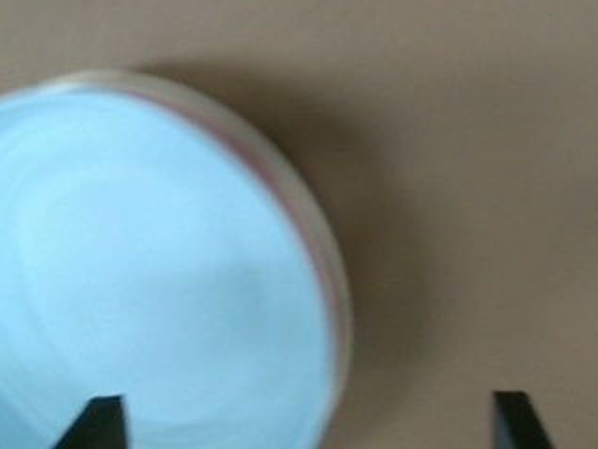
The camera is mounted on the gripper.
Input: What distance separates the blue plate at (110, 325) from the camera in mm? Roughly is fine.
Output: approximately 318 mm
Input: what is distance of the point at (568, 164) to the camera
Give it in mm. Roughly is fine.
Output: approximately 263 mm
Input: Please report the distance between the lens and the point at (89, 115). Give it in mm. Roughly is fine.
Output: approximately 277 mm
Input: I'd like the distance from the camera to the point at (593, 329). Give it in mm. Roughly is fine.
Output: approximately 280 mm
